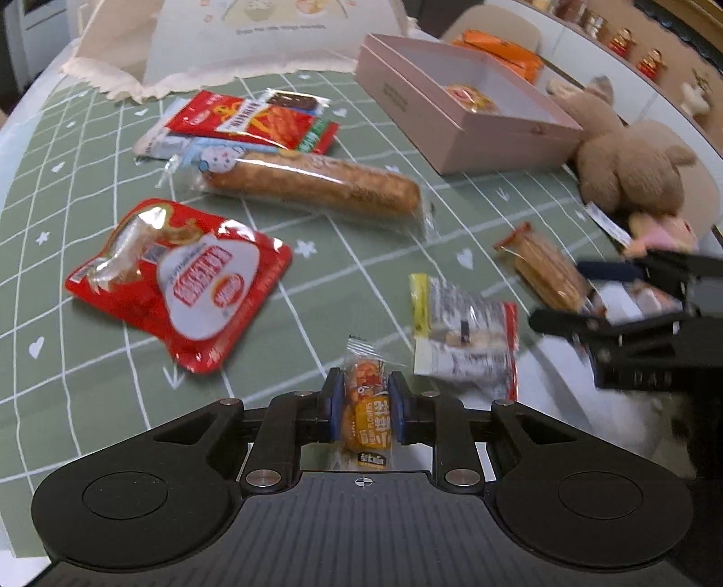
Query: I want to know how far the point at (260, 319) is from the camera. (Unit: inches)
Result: 7.1
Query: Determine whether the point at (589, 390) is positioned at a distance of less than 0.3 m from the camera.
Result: Yes
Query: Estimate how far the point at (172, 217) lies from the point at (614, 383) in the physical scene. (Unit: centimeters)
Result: 26.9
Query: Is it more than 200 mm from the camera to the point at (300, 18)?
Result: Yes
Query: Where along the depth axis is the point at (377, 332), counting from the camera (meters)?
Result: 0.191
